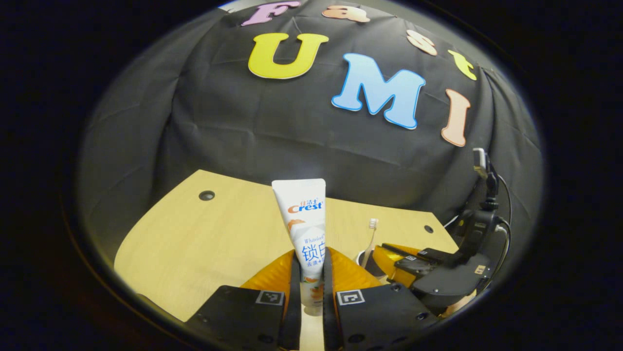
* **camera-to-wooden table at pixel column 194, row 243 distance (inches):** 11
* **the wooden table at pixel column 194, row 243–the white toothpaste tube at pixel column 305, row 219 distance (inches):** 15
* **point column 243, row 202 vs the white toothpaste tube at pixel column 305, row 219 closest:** white toothpaste tube at pixel column 305, row 219
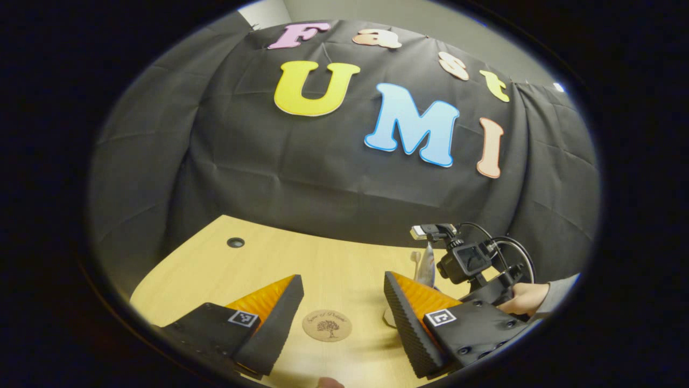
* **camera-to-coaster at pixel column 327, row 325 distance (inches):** 10
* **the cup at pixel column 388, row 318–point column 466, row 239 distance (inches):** 32
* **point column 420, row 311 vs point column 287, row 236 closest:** point column 420, row 311
